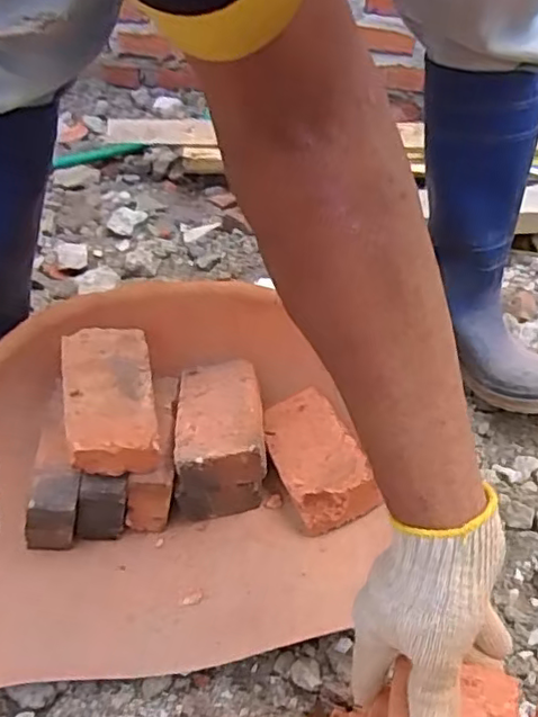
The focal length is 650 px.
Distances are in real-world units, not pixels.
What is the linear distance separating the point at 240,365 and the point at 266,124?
45.7cm

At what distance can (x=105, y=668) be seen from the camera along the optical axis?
21.53 inches

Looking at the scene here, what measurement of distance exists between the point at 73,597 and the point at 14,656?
68 millimetres

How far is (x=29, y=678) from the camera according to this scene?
21.18 inches

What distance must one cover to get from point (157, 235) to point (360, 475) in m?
0.65

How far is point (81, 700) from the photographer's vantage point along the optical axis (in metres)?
0.55

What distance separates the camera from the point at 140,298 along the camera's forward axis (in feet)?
2.44

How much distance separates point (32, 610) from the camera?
585 mm

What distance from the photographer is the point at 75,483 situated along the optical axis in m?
0.61

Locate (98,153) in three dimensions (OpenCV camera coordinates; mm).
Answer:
(-305, -372, 1339)

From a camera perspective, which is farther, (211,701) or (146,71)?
(146,71)

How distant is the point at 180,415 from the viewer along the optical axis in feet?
2.19

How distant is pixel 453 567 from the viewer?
0.32 m

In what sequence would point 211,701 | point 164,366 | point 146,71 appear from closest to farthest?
point 211,701
point 164,366
point 146,71

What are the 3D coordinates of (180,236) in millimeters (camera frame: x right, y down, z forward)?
(-132, -188, 1118)

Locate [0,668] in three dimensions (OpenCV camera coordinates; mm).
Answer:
(-213, 254, 540)

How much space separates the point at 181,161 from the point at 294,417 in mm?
736

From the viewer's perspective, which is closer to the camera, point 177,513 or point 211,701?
point 211,701

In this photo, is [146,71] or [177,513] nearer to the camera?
[177,513]

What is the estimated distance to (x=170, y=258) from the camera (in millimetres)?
1066

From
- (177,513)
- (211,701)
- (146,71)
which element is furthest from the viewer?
(146,71)

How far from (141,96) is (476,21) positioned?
109.6 centimetres

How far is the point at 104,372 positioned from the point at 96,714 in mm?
305
